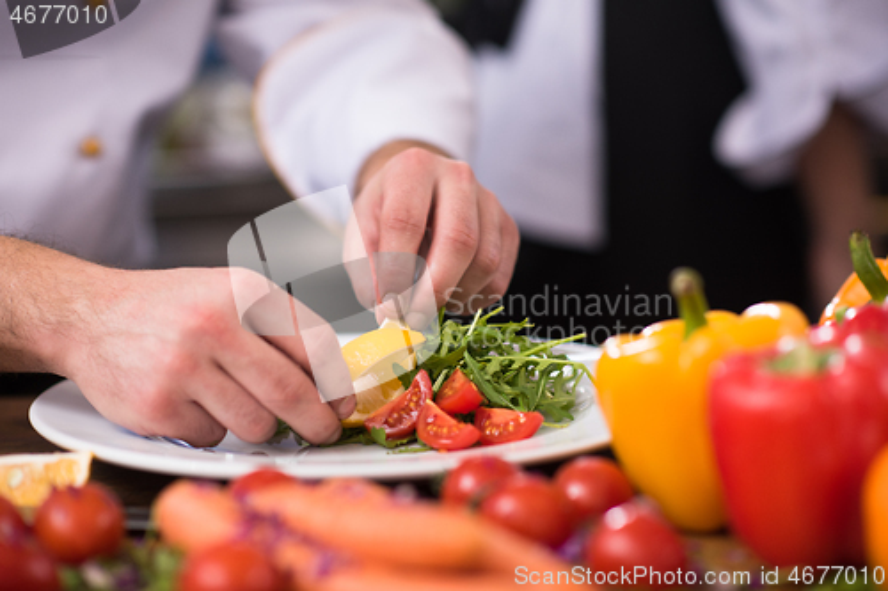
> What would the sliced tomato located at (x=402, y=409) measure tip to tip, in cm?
4.4 centimetres
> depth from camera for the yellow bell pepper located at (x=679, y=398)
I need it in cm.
45.6 centimetres
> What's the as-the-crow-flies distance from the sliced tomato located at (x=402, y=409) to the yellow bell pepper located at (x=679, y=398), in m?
0.212 metres
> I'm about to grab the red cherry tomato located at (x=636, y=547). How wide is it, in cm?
3.5 centimetres
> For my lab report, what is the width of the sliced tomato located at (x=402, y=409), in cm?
1.7 centimetres
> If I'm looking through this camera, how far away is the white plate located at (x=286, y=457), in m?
0.590 metres
